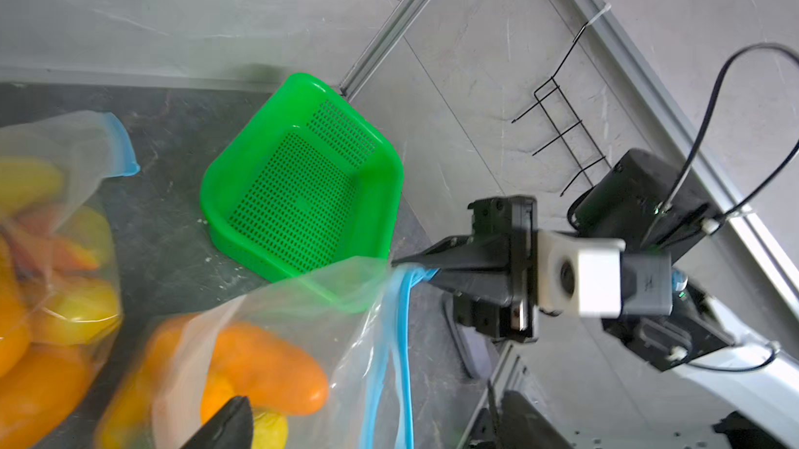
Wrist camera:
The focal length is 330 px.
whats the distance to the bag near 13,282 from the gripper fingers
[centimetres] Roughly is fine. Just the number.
29
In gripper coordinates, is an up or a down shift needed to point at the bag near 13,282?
down
